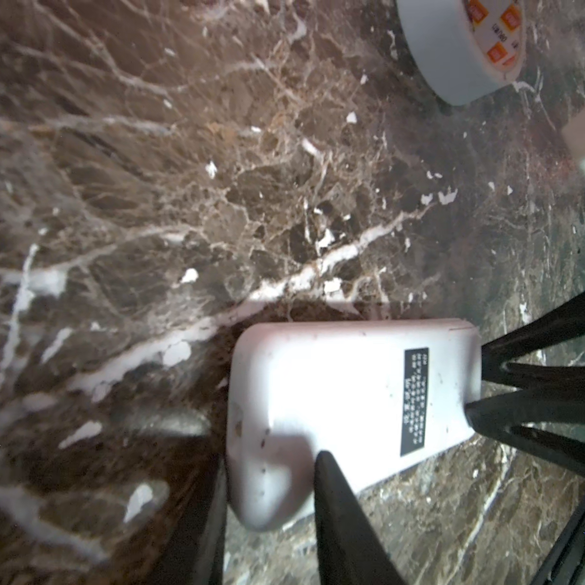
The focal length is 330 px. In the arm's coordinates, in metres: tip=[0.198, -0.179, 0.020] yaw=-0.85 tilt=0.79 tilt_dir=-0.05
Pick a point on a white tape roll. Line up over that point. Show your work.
White tape roll: at (455, 55)
Where the gripper would land: (265, 472)
Offset right in the picture ≈ 0.102 m
Offset up in the picture ≈ 0.155 m
Picture right, in the arm's axes = (cos(yaw), sin(yaw)) = (cos(-0.85), sin(-0.85)) = (0.660, -0.751)
Picture up, in the arm's axes = (-sin(yaw), cos(yaw)) = (0.751, 0.660)
Move = offset right · picture right + offset up · picture up = 0.102 · (0.660, -0.751) + 0.155 · (0.751, 0.660) = (0.184, 0.026) m
Goal = tip + move = (0.198, -0.179) + (0.184, 0.026) = (0.382, -0.153) m
Length of the move = √(0.184² + 0.026²) = 0.186 m
Lined up already (within 0.02 m)? 0.186 ≥ 0.02, so no
